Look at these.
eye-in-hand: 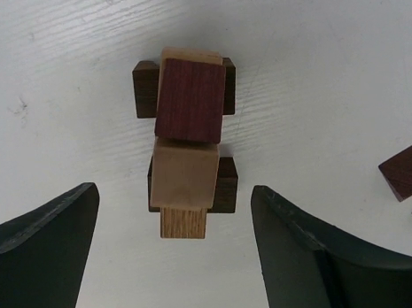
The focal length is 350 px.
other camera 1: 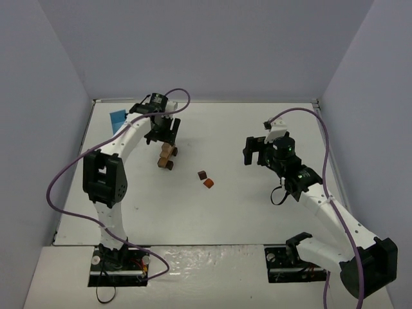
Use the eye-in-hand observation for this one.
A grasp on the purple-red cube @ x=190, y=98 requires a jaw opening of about 29mm.
